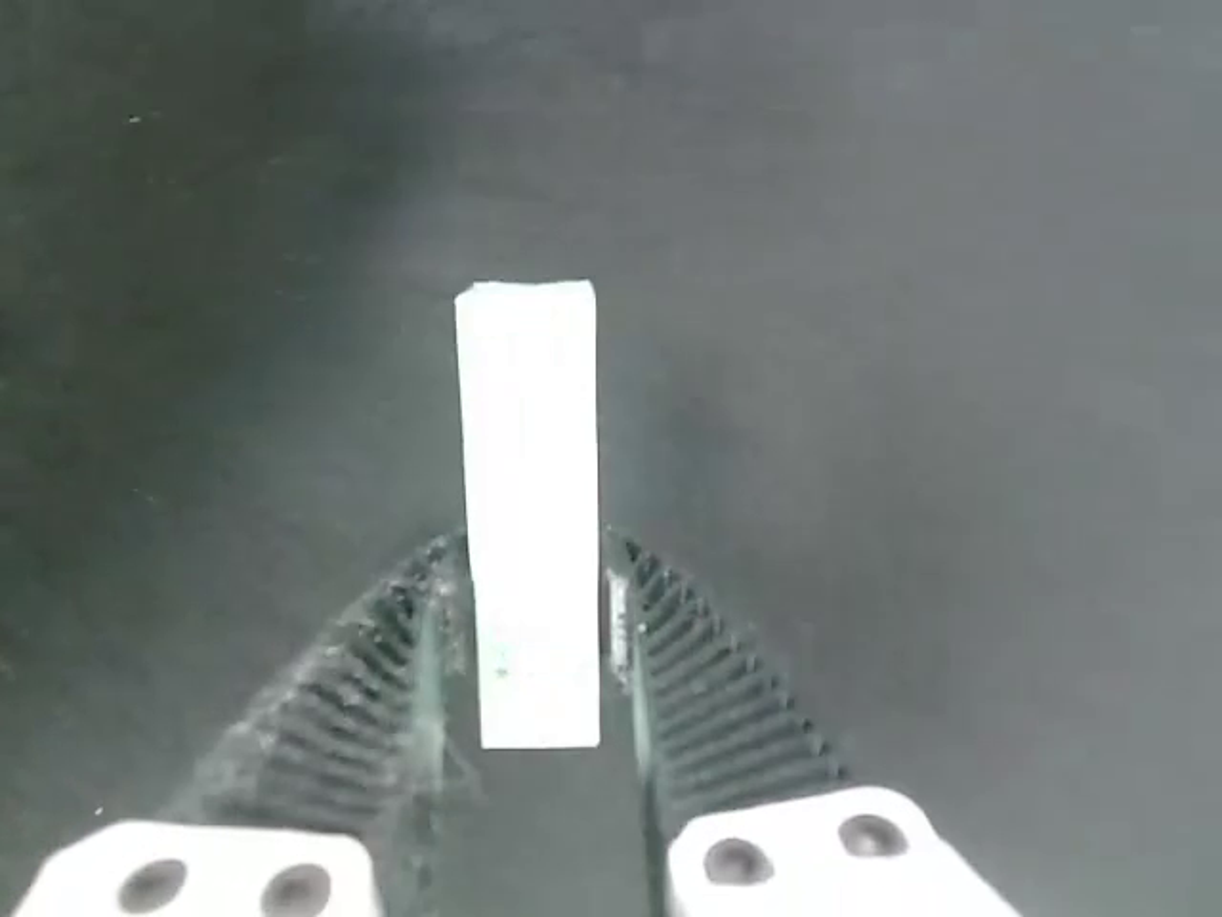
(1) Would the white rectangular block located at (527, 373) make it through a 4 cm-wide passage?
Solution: Yes
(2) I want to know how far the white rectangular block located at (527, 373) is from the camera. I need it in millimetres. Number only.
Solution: 120
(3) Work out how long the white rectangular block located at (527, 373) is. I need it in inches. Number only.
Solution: 2.7
